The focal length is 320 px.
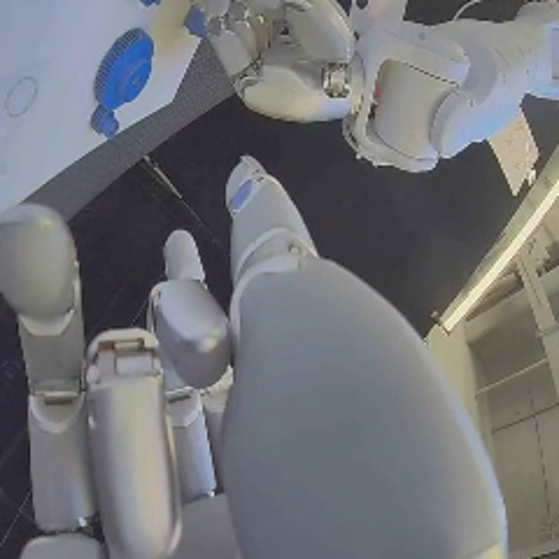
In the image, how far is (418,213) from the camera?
112.4 centimetres

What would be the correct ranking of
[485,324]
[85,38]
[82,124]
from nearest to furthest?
[85,38] < [82,124] < [485,324]

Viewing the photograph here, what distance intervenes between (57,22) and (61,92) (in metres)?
0.054

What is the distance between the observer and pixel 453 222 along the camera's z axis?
3.710 feet

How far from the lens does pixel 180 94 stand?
413mm

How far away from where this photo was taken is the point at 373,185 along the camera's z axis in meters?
1.095

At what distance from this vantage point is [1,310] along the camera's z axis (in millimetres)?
541

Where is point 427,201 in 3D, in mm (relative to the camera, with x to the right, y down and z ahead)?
(562, -242, 1109)

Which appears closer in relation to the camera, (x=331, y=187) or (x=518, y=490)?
(x=331, y=187)

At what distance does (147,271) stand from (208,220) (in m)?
0.281

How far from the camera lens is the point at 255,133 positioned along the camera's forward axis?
104.4 cm

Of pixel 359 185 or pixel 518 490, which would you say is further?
pixel 518 490

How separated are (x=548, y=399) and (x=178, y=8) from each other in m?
3.406

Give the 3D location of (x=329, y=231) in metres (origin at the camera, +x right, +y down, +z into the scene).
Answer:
(0.185, -0.142, 1.147)

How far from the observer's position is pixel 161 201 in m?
1.031

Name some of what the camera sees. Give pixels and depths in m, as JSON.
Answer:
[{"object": "blue round gear", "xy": [122, 66], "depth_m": 0.208}]

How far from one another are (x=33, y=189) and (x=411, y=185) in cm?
114.1

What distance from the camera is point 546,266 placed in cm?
282.6
